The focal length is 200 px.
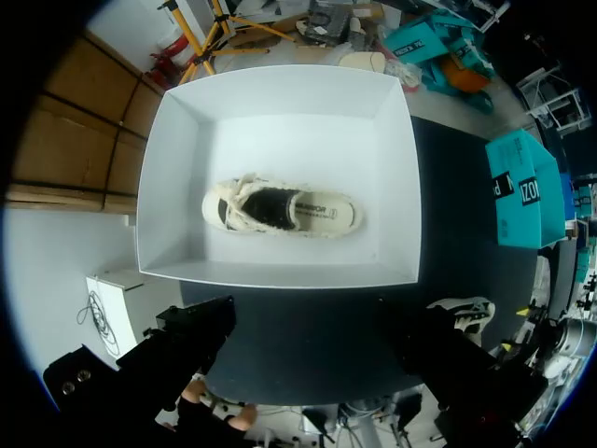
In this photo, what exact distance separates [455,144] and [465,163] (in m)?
0.053

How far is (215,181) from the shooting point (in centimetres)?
34.5

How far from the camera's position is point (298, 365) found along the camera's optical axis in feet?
1.142

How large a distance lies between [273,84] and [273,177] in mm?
168

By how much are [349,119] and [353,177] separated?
0.409 feet

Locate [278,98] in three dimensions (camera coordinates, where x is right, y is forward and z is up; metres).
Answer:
(-0.045, 0.288, 0.231)

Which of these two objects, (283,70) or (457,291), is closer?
(283,70)

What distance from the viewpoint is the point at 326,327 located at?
0.347 metres

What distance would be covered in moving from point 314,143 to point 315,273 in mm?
234

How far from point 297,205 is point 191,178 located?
0.226 m

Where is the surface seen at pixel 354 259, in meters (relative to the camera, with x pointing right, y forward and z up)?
(0.091, 0.345, -0.054)

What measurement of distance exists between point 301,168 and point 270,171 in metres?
0.056

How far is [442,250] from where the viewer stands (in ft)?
1.131

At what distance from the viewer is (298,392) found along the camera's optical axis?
34.9 centimetres

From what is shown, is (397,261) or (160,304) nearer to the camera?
(397,261)

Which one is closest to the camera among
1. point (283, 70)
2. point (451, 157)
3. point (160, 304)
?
point (283, 70)

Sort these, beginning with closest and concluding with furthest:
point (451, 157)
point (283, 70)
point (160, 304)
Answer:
point (283, 70) < point (451, 157) < point (160, 304)

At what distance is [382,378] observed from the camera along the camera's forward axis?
34.7 centimetres

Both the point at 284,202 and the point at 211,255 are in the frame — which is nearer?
the point at 284,202

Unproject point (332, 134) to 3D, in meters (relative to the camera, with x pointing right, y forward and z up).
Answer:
(0.054, 0.344, 0.182)

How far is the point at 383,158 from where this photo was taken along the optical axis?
308mm

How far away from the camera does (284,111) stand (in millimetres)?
334

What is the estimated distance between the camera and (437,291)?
34.5cm
